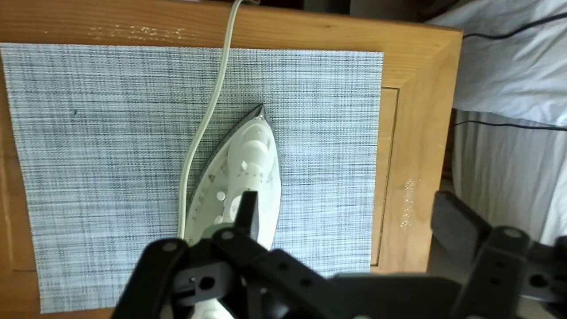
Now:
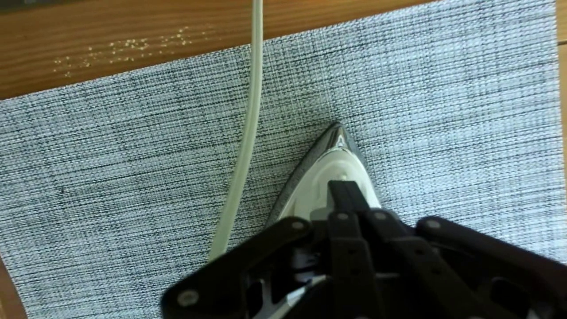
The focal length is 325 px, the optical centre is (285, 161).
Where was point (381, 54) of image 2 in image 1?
[292, 72]
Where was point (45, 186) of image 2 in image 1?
[63, 107]
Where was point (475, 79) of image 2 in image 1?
[339, 96]
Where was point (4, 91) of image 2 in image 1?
[49, 38]
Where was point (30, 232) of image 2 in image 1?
[43, 137]
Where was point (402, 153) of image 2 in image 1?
[295, 129]
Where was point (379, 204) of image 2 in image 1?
[277, 158]
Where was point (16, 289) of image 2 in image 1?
[22, 175]
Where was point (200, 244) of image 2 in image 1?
[164, 164]
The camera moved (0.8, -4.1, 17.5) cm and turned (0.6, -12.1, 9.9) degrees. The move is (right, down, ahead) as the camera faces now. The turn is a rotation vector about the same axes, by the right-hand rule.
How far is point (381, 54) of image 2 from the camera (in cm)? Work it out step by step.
In image 1: (292, 72)
Lens distortion: small
With the camera's turn undone = (292, 72) rotated by (-0.6, 12.1, -9.9) degrees = (346, 68)
Disparity in x = 346 - 381 = -35 px
Pixels from centre = 346 - 285 = 61 px
Depth = (focal length * move right - pixels from centre * move ahead) / disparity = (325 * 0.8 - 61 * 17.5) / (-35) = (260 - 1067.5) / (-35) = -807.5 / (-35) = 23.1 cm
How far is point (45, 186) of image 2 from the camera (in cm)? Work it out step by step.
In image 1: (63, 107)
Lens distortion: small
With the camera's turn undone = (63, 107) rotated by (-0.6, 12.1, -9.9) degrees = (147, 145)
Disparity in x = 147 - 45 = 102 px
Pixels from centre = 147 - 285 = -138 px
Depth = (focal length * move right - pixels from centre * move ahead) / disparity = (325 * 0.8 - (-138) * 17.5) / 102 = (260 - (-2415)) / 102 = 2675 / 102 = 26.2 cm
